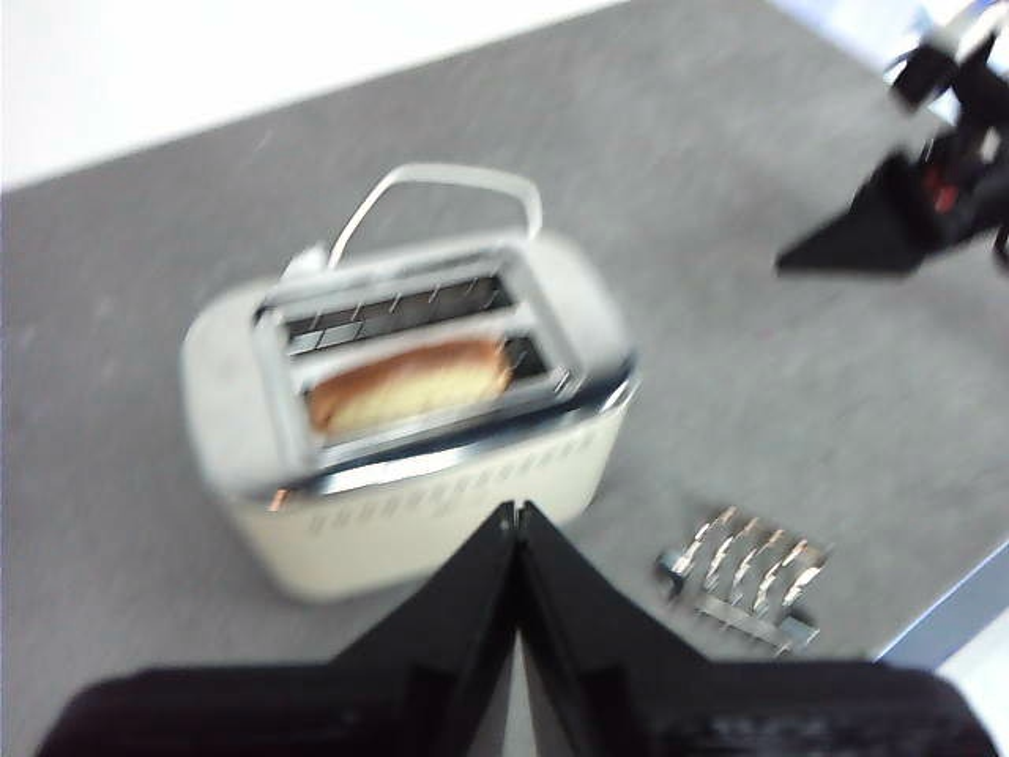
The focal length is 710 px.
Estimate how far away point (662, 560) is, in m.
0.538
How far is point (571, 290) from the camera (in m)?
0.447
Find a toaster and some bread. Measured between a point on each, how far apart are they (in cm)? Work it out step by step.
Toaster: pixel (366, 508), depth ≈ 37.5 cm
Bread: pixel (461, 371), depth ≈ 38.2 cm
Difference across the image ≈ 8.7 cm
Depth difference = 38.2 - 37.5 = 0.7 cm
Distance = √(difference across the image² + depth difference²) = √(8.7² + 0.7²) = 8.7 cm
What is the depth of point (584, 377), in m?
0.408
